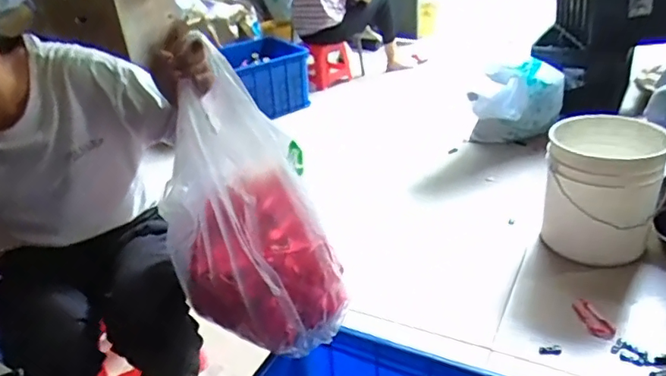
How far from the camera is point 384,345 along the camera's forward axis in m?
0.911

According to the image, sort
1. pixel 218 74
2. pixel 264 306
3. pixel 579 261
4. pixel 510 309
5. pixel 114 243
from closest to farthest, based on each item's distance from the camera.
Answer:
pixel 218 74 < pixel 264 306 < pixel 114 243 < pixel 510 309 < pixel 579 261

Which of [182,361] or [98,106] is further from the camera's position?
[182,361]

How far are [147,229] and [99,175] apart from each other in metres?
0.230

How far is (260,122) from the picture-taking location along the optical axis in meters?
0.751

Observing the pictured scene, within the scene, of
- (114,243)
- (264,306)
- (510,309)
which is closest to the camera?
(264,306)

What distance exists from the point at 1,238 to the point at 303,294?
22.84 inches

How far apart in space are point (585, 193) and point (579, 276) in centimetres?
23.3

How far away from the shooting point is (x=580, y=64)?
6.632 ft

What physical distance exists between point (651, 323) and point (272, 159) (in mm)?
1060

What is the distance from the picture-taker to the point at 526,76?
2.026 metres

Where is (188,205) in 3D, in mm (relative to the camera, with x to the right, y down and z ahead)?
(-205, 25, 753)

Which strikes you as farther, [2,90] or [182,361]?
[182,361]

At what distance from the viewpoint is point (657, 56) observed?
2019mm

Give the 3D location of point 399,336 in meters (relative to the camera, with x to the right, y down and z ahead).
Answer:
(0.177, 0.394, 1.410)

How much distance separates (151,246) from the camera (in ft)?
3.454

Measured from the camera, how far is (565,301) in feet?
4.509

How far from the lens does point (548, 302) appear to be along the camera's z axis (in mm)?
1375

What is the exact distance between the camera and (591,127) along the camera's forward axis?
4.782 ft

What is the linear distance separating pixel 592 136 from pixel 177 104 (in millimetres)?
1176

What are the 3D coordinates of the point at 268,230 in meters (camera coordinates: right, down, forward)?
(-0.101, 0.067, 0.834)

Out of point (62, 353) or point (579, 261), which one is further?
point (579, 261)

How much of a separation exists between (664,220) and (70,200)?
150.9cm
